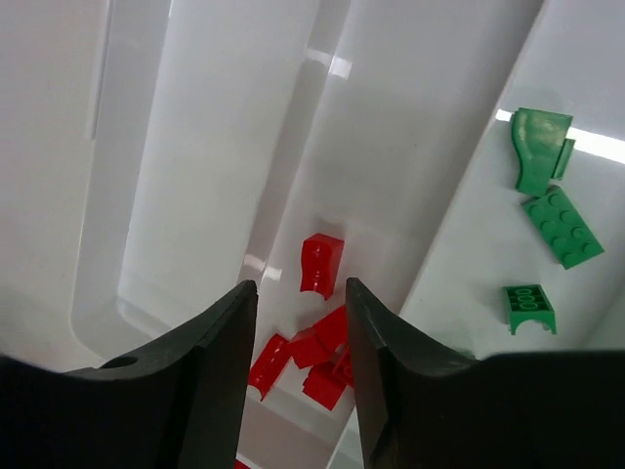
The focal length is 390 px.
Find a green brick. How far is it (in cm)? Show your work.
Position in the image: (569, 238)
Edges: (541, 196), (584, 261)
Size in pixels = sqrt((584 - 541)**2 + (261 - 196)**2) = 78 px
True size ~ 3.2 cm
Distance from the camera = focal length * true size / size in pixels = 390 * 3.2 / 78 = 16.0 cm
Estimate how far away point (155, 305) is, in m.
0.26
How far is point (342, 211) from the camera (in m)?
0.20
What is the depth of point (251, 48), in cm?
20.0
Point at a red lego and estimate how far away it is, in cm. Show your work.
Position in the image: (322, 249)
Edges: (313, 290), (325, 236)
Size in pixels = sqrt((325 - 313)**2 + (290 - 236)**2) = 55 px
True size ~ 3.0 cm
Distance from the camera = focal length * true size / size in pixels = 390 * 3.0 / 55 = 21.3 cm
